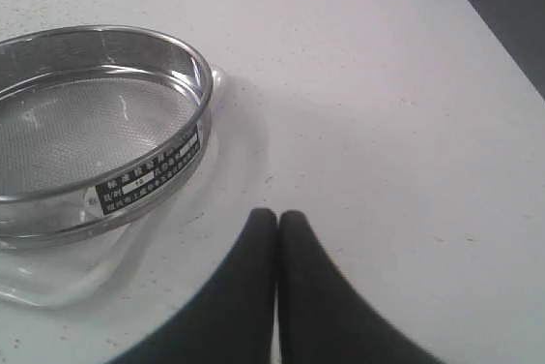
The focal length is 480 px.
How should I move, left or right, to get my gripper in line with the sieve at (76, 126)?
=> Left.
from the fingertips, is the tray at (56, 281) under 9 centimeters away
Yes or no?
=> No.
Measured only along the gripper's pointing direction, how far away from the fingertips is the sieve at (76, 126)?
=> 25.9 centimeters.
